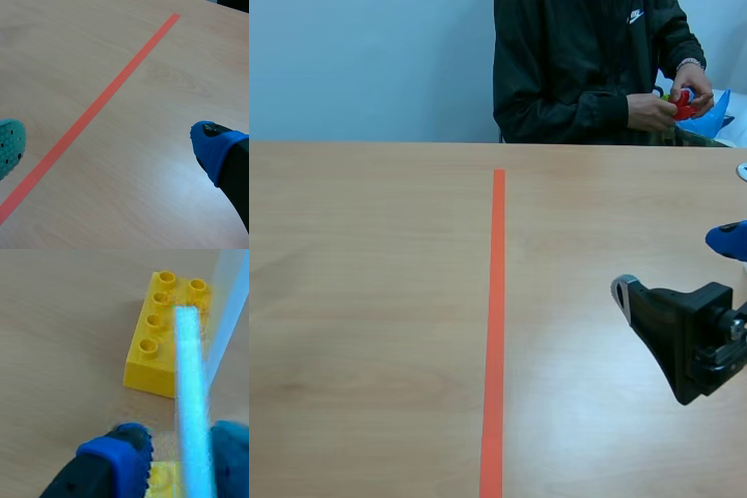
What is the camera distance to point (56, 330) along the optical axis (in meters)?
0.214

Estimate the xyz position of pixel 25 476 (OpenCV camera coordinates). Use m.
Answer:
(-0.039, 0.041, 0.168)

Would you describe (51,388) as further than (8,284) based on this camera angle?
No

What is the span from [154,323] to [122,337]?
0.027 metres

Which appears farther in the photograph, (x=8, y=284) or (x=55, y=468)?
(x=8, y=284)

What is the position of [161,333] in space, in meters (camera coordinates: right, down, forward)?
(0.016, -0.017, 0.191)

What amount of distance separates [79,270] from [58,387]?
0.077 m

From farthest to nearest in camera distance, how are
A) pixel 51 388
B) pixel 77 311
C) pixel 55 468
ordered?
pixel 77 311
pixel 51 388
pixel 55 468

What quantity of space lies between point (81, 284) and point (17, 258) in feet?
0.127

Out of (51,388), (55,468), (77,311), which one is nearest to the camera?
(55,468)

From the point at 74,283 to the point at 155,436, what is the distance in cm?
9.7

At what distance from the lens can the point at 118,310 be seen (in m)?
0.226

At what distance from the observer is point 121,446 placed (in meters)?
0.120

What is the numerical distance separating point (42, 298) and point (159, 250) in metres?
0.077

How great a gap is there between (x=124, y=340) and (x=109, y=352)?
1.1 centimetres

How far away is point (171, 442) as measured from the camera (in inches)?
7.22

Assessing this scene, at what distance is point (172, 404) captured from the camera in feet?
0.643

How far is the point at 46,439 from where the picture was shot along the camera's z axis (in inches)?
7.03

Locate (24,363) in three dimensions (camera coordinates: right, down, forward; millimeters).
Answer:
(-45, -4, 200)

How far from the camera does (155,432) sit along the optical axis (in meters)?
0.186

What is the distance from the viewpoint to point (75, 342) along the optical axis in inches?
8.30

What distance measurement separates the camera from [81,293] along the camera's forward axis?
0.230 meters
